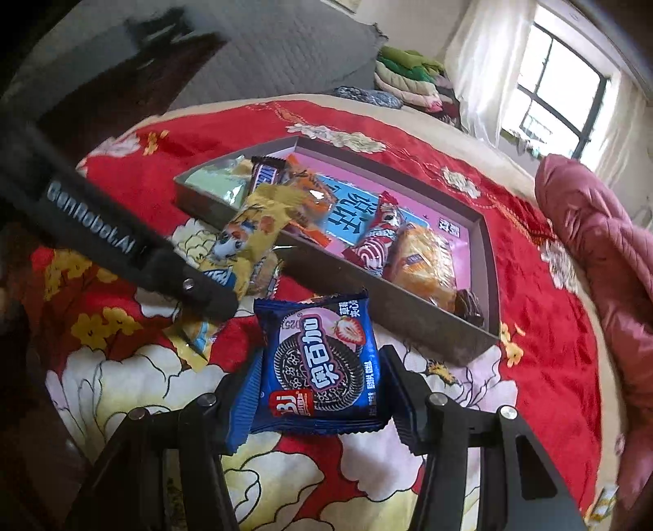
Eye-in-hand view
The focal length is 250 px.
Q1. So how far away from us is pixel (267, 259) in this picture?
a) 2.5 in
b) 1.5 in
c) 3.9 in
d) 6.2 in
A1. d

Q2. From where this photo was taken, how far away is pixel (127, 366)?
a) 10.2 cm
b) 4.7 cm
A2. a

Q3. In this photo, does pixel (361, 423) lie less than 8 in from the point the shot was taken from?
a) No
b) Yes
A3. b

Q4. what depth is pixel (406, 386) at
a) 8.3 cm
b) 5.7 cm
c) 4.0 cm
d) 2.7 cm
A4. a

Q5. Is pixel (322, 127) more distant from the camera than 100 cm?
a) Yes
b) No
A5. b

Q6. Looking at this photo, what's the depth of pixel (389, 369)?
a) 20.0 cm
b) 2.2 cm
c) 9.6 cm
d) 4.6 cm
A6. c

